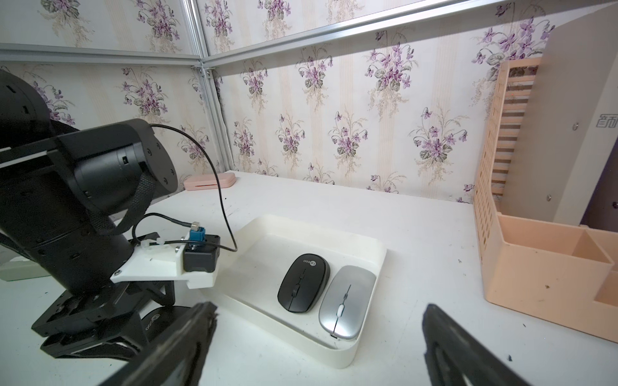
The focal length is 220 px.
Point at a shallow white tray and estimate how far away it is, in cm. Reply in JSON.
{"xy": [275, 239], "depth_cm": 45.2}
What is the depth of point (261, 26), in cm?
65.2
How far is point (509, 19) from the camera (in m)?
0.40
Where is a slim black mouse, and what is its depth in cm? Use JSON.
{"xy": [305, 279], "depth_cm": 31.6}
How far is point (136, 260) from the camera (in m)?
0.22
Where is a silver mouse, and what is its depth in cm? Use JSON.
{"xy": [348, 294], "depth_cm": 30.0}
